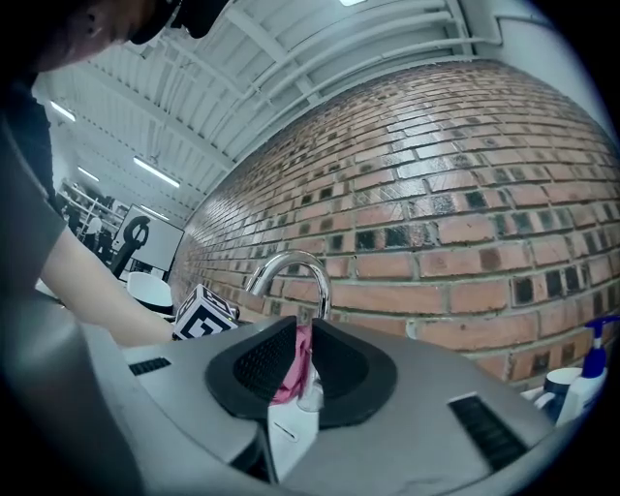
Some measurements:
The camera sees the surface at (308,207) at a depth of 47.5 cm.
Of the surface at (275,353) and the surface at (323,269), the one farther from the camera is the surface at (323,269).
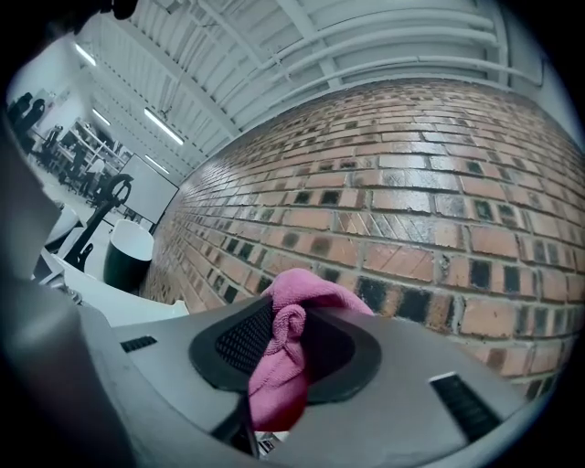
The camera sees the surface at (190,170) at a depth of 384.3 cm.
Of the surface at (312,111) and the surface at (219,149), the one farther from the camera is the surface at (219,149).
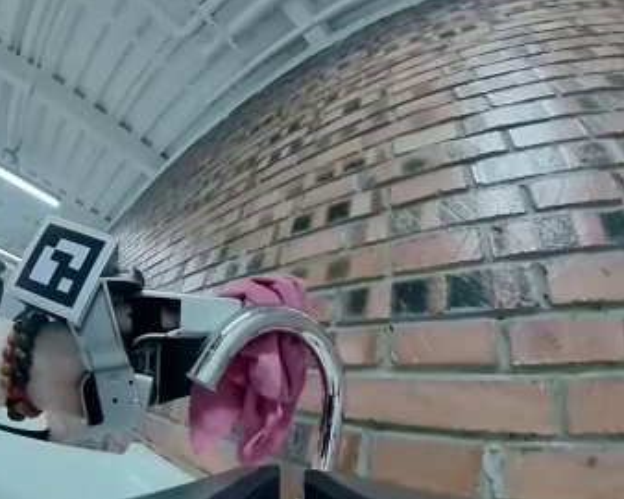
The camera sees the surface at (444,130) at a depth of 46.8 cm.
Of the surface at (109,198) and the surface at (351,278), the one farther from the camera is the surface at (109,198).
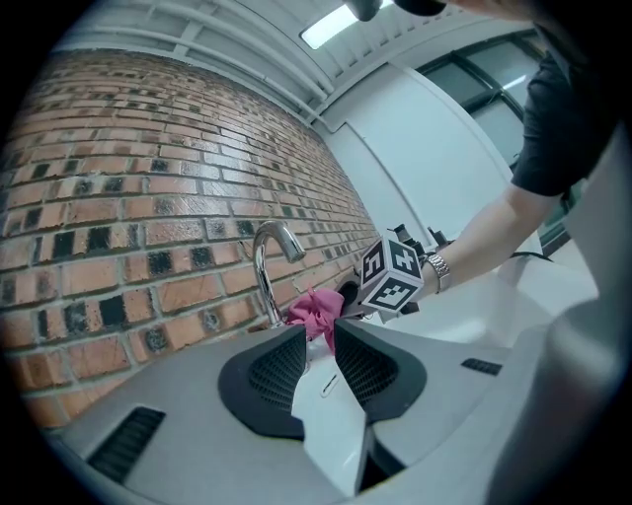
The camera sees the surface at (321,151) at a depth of 124.3 cm.
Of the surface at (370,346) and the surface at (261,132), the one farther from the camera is the surface at (261,132).
